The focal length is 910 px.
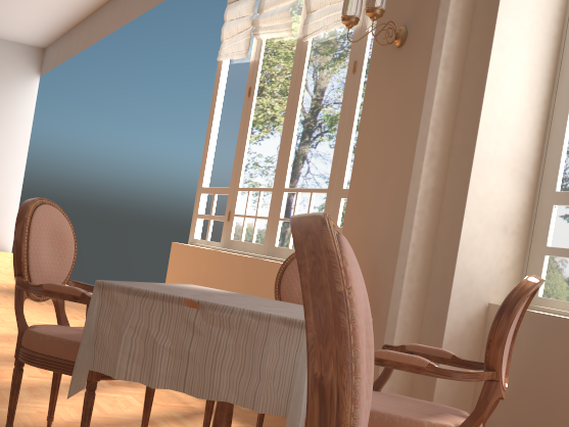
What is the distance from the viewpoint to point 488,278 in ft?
13.0

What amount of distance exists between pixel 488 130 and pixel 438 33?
1.61 ft

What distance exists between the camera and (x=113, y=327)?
9.79ft

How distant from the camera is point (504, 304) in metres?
2.80

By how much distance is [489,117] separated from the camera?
155 inches

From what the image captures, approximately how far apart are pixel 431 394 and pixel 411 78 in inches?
55.7

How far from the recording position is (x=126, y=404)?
4426mm

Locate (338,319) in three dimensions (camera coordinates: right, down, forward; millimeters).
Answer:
(56, 111, 950)

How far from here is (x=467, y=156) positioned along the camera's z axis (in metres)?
3.94

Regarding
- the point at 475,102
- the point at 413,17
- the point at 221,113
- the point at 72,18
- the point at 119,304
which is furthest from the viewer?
the point at 72,18

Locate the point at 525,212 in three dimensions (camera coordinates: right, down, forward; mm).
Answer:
(1047, 0, 4034)

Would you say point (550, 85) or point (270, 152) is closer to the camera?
point (550, 85)

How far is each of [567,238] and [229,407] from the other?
1.61 meters

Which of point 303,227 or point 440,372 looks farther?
point 440,372

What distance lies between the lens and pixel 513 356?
377cm

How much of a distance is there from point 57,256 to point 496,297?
1.88 meters

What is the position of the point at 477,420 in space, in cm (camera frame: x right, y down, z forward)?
(59, 64, 281)

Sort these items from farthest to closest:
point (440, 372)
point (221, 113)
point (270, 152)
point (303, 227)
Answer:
point (221, 113) → point (270, 152) → point (440, 372) → point (303, 227)

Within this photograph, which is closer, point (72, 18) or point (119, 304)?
point (119, 304)

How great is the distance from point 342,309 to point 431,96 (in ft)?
10.5

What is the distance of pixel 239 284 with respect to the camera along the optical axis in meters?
6.41

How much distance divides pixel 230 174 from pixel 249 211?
601 millimetres

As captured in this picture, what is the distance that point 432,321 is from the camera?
13.0 ft
